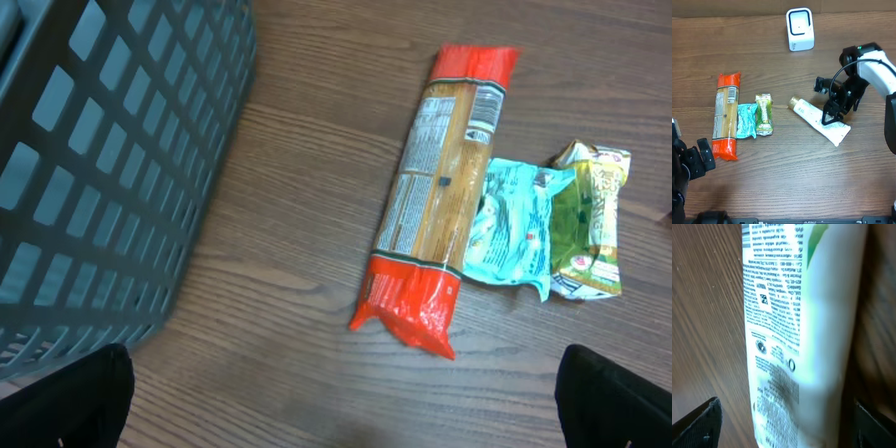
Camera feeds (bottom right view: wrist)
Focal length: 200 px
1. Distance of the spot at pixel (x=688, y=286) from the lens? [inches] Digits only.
7.7
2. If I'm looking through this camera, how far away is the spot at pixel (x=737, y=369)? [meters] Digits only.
0.173
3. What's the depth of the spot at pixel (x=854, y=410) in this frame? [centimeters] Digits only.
8.8
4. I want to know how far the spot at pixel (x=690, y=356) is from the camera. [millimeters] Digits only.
220
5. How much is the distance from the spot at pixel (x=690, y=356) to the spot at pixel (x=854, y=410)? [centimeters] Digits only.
18.8
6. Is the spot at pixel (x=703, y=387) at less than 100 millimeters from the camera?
No.
